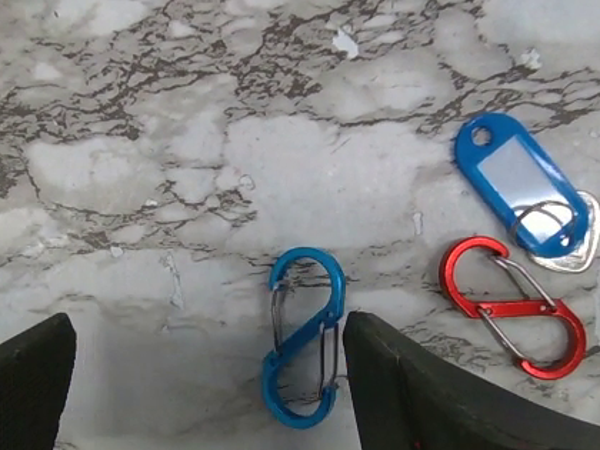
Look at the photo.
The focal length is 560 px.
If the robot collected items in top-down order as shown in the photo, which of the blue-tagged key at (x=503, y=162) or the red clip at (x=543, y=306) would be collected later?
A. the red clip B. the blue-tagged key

A

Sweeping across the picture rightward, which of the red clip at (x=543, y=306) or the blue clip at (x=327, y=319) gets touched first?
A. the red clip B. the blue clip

B

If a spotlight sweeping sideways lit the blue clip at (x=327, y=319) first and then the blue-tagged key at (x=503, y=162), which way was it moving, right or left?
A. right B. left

A

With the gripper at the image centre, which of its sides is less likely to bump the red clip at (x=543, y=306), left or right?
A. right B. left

B

